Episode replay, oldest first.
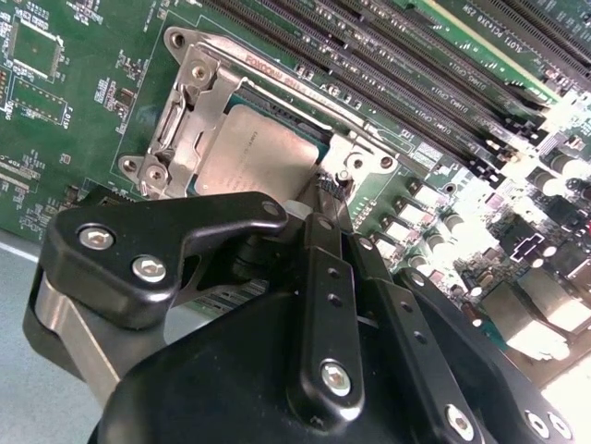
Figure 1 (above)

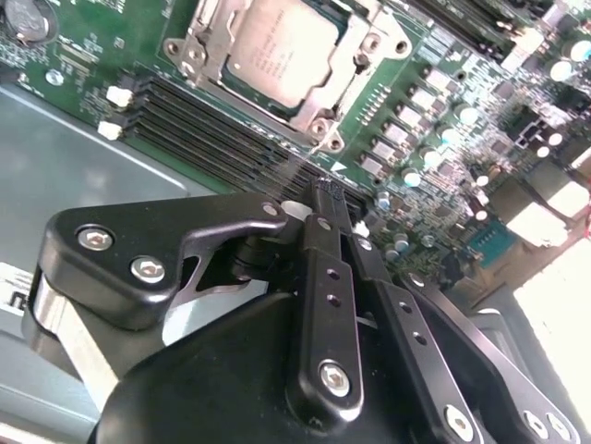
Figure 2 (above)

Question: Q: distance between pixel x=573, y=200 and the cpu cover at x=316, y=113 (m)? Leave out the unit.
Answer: 0.128

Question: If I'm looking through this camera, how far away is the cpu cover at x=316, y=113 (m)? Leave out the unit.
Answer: 0.181

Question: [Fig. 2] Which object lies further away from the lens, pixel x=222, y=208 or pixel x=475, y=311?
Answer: pixel x=475, y=311

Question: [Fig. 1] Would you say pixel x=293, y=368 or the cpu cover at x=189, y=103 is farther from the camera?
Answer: cpu cover at x=189, y=103

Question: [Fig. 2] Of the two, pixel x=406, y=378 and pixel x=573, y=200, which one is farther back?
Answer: pixel x=573, y=200

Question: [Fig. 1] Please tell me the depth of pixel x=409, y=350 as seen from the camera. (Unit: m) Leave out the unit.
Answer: 0.079

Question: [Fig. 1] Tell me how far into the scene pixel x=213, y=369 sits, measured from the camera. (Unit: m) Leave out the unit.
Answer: 0.064

